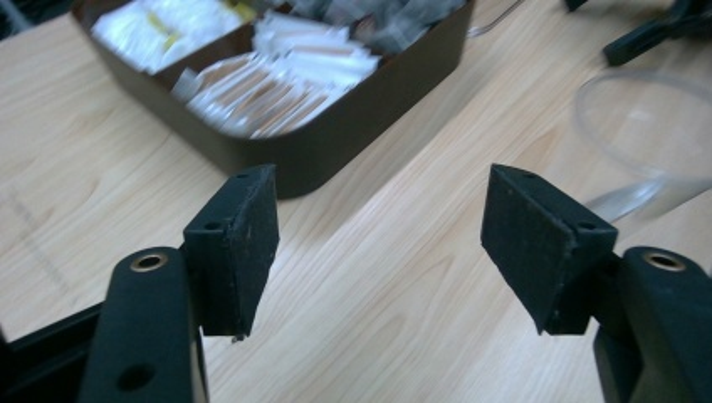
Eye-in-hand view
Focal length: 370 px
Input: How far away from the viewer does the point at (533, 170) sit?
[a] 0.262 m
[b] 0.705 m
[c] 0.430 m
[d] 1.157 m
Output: a
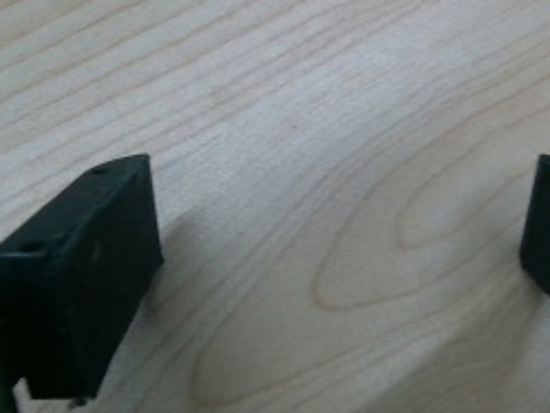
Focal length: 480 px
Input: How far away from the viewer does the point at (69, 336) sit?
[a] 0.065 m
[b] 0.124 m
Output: a
